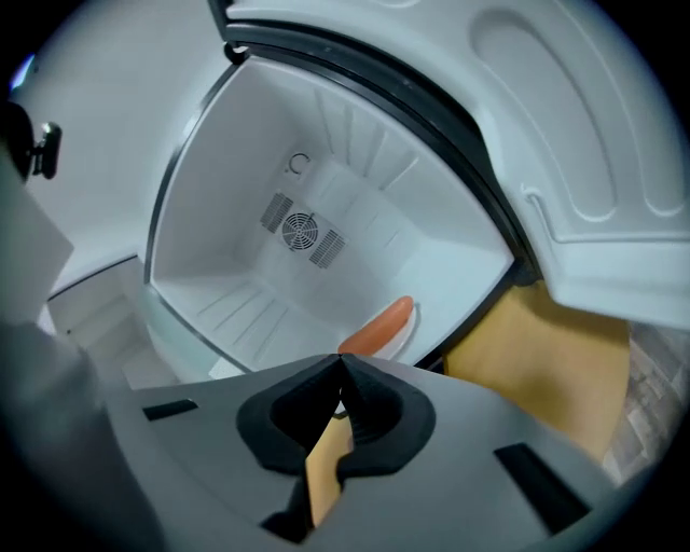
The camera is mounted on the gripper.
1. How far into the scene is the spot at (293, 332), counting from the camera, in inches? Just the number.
13.2
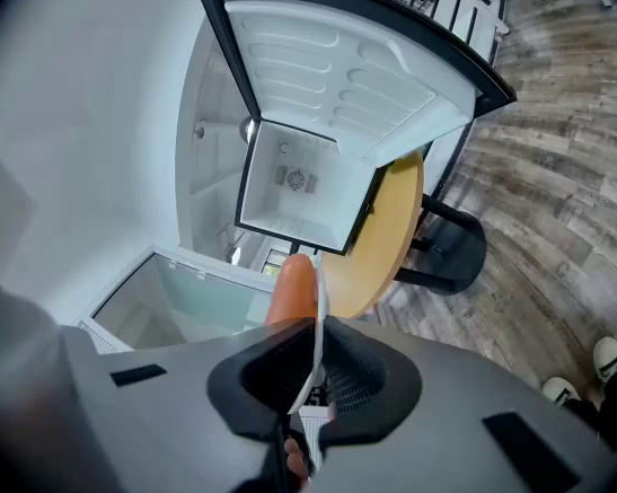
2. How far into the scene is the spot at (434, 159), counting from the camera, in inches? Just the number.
43.8
